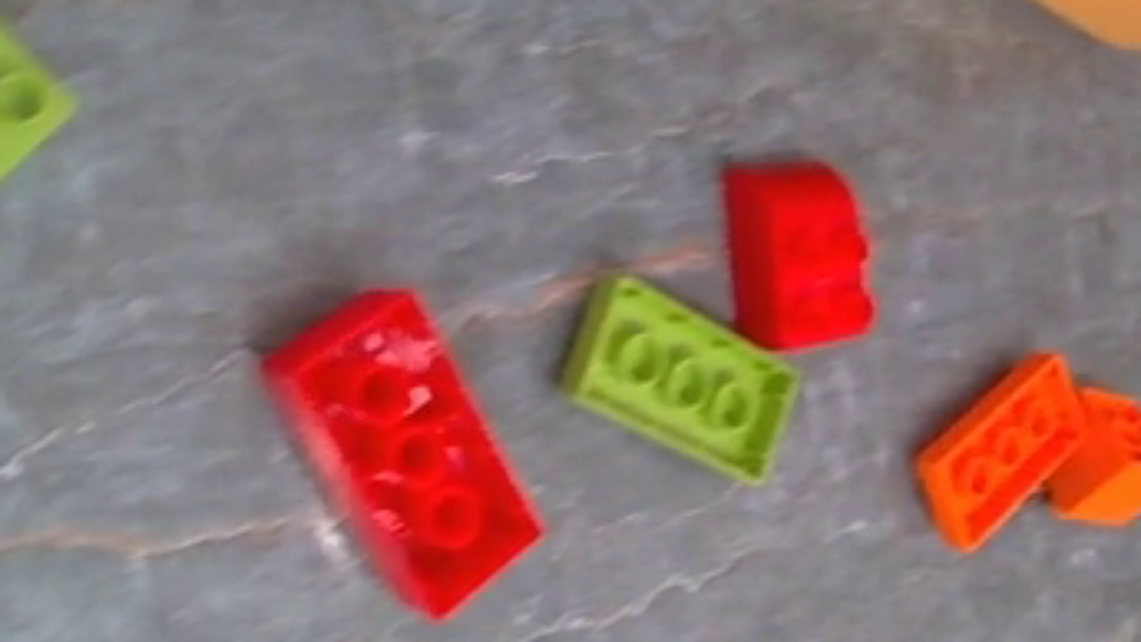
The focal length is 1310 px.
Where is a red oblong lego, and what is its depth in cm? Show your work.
Location: (408, 451)
Edge pixels: (328, 316), (486, 584)
Size in pixels = √((486 - 328)² + (584 - 316)²) = 311 px
Physical size ≈ 6.7 cm
Distance = focal length · physical size / size in pixels = 1310 · 6.7 / 311 = 28.2 cm
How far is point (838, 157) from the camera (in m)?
0.365
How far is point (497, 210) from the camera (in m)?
0.304
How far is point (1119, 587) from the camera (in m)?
0.450
